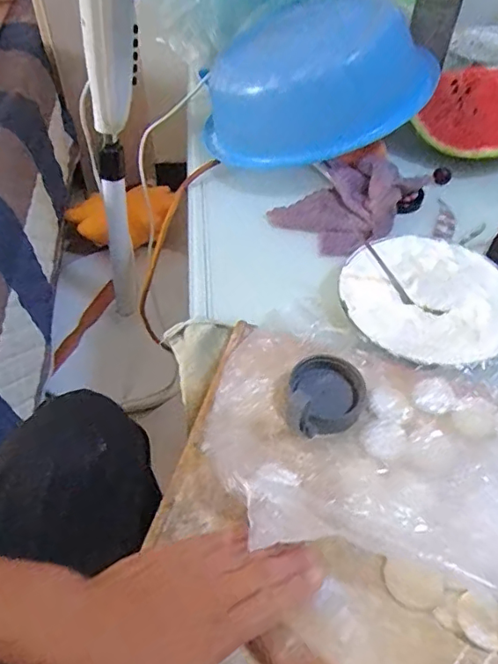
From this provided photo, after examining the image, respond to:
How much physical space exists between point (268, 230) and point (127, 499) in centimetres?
41.9

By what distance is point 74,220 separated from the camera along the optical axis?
1.32 metres

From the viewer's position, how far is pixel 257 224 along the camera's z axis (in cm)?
76.1

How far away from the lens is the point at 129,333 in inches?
46.28

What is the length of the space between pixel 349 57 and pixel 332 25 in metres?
0.09

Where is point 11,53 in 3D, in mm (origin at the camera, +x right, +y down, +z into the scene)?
(-562, -661, 1236)

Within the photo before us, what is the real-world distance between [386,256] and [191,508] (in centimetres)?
37.4

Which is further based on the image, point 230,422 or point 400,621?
point 230,422

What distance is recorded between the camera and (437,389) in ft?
1.75

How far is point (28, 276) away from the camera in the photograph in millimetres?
1022

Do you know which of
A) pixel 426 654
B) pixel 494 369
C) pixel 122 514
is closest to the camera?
pixel 426 654

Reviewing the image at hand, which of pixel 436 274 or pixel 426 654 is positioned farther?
pixel 436 274

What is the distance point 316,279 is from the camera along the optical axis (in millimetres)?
702

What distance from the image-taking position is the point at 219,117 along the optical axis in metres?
0.81

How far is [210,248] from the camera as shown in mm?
736

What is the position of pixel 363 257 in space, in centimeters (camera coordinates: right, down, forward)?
(13.5, -8.9, 64.5)

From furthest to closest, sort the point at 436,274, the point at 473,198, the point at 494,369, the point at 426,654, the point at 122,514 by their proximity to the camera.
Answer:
the point at 473,198, the point at 436,274, the point at 494,369, the point at 122,514, the point at 426,654

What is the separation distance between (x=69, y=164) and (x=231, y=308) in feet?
2.95

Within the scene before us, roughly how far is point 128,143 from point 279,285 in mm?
831

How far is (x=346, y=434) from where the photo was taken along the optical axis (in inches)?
20.31

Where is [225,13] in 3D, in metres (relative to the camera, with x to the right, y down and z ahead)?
(-0.040, -0.548, 0.914)

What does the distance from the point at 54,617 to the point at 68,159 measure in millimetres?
1236

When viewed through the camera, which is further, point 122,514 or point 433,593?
point 122,514
